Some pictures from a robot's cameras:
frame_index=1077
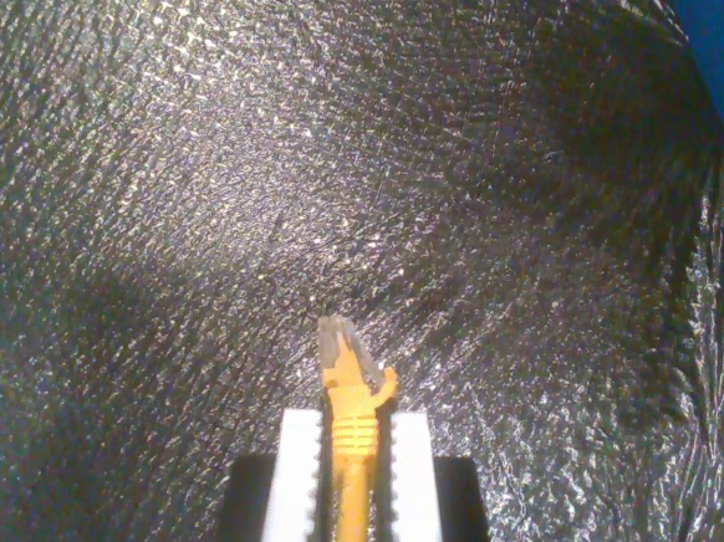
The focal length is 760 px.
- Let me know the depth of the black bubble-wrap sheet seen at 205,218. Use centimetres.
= 37.1
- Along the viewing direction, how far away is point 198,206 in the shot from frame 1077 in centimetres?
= 37.1
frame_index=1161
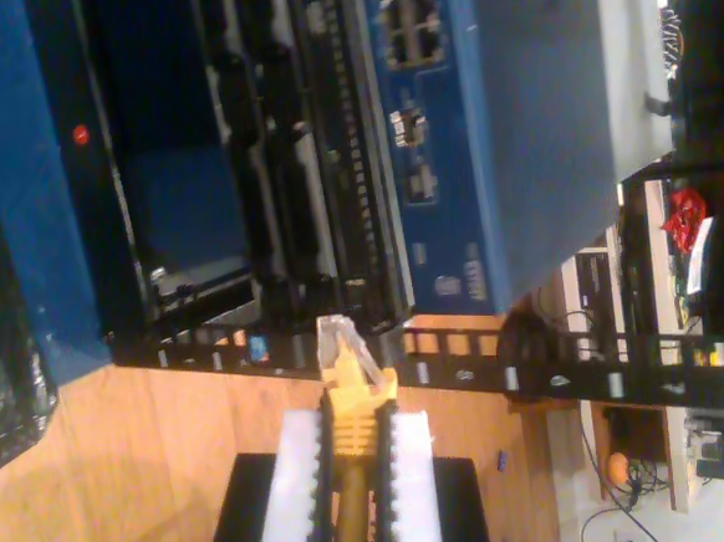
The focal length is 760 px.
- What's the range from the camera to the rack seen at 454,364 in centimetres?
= 36.1
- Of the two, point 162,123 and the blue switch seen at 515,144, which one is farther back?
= point 162,123
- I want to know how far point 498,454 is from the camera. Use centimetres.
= 312.7
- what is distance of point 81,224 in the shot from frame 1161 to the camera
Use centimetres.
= 47.9
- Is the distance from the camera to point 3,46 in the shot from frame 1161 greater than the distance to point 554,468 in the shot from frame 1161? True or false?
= False
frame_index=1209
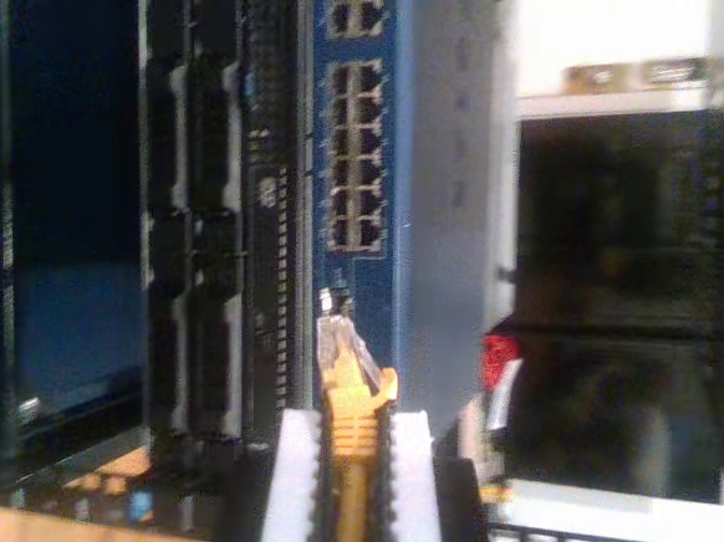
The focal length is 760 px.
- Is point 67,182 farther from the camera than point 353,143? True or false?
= True
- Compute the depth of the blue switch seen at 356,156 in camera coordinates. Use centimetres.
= 36.4
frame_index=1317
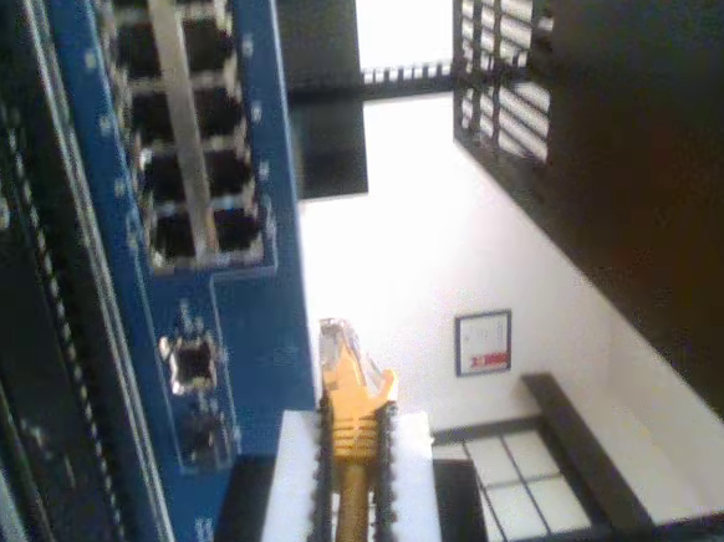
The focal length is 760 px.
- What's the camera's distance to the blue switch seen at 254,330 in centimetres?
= 19.8
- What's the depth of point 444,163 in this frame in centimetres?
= 384.0
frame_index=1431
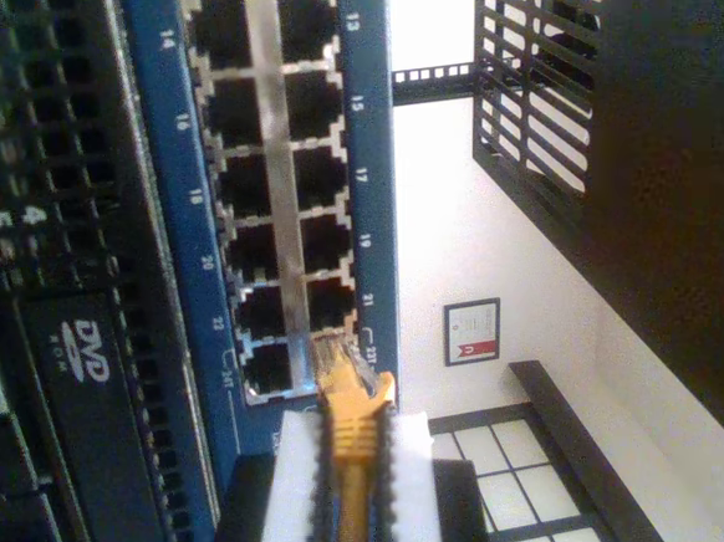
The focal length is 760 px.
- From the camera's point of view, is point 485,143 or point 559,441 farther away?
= point 559,441
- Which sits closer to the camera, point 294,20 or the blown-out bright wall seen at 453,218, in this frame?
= point 294,20
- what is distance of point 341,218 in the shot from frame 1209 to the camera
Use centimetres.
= 36.9
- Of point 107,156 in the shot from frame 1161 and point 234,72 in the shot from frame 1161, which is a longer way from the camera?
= point 107,156 in the shot from frame 1161
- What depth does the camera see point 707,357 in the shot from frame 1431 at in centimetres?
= 32.3
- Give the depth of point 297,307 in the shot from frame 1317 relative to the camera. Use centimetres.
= 19.8
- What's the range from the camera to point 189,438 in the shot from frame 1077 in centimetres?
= 35.7
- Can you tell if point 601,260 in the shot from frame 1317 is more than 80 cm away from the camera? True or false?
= False
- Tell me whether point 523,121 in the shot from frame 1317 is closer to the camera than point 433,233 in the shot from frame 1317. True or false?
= True
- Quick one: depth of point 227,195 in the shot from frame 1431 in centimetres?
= 15.1
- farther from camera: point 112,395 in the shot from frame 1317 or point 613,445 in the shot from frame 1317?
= point 613,445 in the shot from frame 1317
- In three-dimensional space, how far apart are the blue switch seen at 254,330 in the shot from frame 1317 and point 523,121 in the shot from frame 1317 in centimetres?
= 32.5
